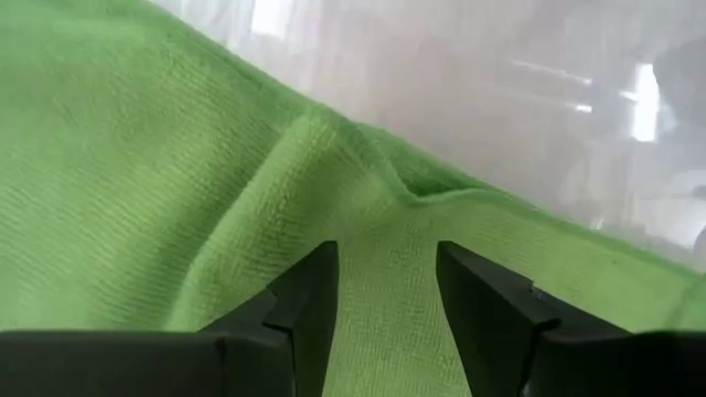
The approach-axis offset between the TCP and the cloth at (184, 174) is 25mm.
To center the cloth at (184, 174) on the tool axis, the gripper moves 71mm to the left and 22mm up.
